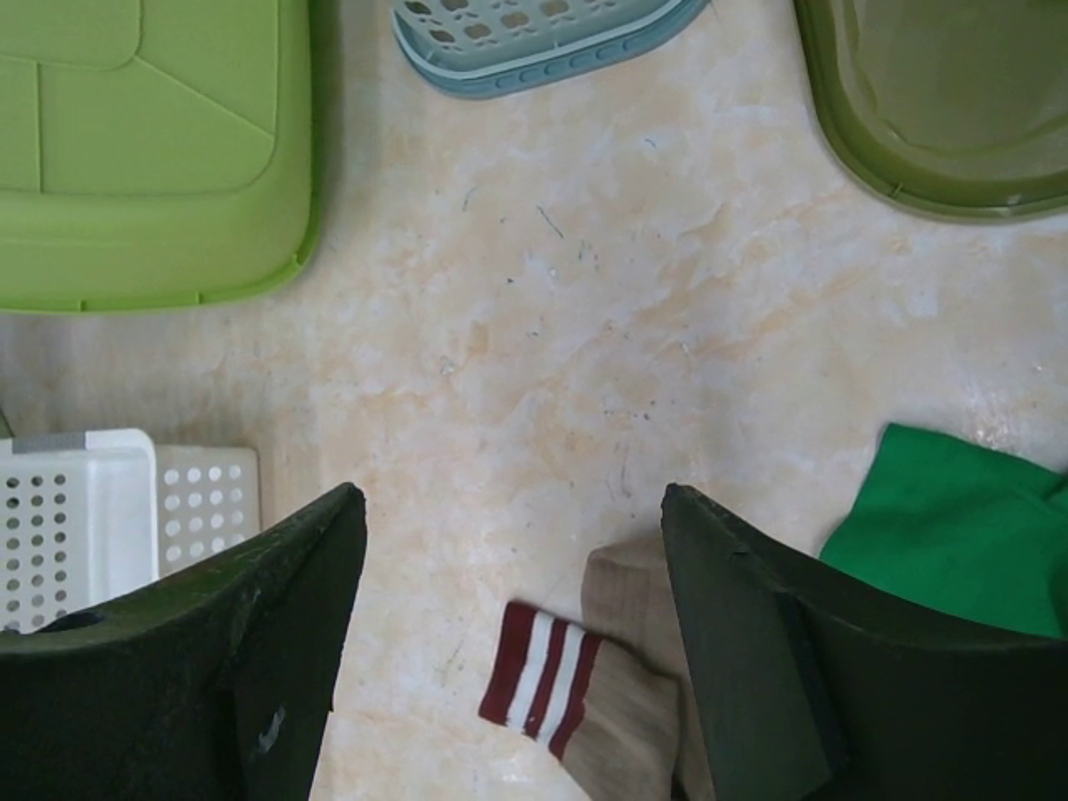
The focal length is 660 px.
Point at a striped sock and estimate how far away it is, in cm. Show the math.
Location: (569, 688)
Edges: (495, 667), (672, 756)
Size in the image = √((672 − 495)² + (756 − 667)²) = 198 px
True size ≈ 10.3 cm
Distance = focal length × true size / size in the image = 660 × 10.3 / 198 = 34.3 cm
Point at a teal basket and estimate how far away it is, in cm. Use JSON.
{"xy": [476, 49], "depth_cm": 35.6}
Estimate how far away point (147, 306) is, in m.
0.406
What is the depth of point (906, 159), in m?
0.267
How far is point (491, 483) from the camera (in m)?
0.370
